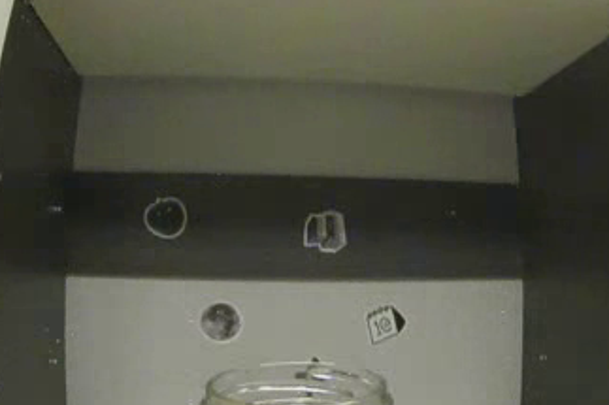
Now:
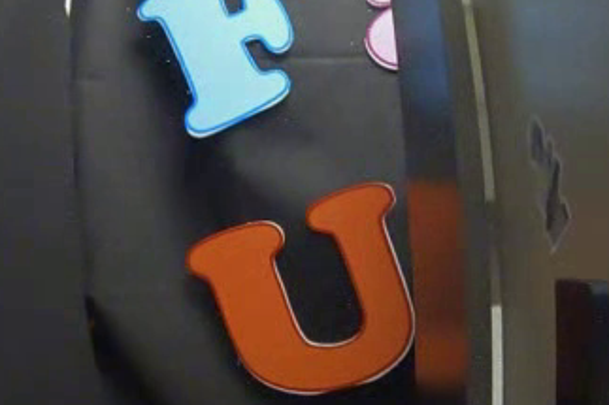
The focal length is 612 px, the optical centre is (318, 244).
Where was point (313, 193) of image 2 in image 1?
hidden
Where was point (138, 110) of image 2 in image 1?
out of view
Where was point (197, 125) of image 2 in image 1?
out of view
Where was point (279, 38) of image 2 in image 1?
hidden
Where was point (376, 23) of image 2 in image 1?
hidden
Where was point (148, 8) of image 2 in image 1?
out of view
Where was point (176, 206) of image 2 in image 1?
out of view
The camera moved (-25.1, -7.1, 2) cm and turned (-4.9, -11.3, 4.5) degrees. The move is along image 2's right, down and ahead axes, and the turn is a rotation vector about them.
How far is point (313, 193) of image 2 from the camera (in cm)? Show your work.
Same point in image 1: hidden, so can't triangulate
Depth by eye ≈ 87.9 cm
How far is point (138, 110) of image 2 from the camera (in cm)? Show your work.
Same point in image 1: out of view, so can't triangulate
Depth by eye ≈ 87.5 cm
